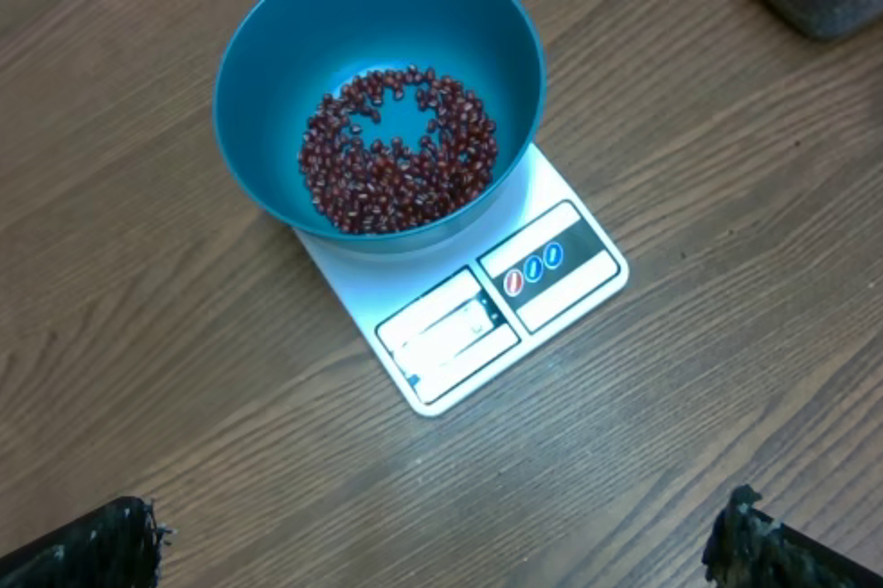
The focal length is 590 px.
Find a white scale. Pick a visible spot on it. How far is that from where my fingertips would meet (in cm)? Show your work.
Where the fingertips would meet: pixel (435, 531), depth ≈ 9.5 cm
White scale: pixel (457, 304), depth ≈ 34.6 cm
Ahead = object depth − fingertip depth = 34.6 − 9.5 = 25.1 cm
Right of the fingertips ≈ 1.1 cm
Down from the fingertips ≈ -4.6 cm
Total distance = √(ahead² + right² + down²) = √(25.1² + 1.1² + (-4.6)²) = 25.5 cm
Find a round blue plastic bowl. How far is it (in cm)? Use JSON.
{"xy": [308, 44], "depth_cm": 34.0}
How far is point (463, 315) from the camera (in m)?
0.34
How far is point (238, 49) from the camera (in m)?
0.30
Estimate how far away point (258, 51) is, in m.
0.32
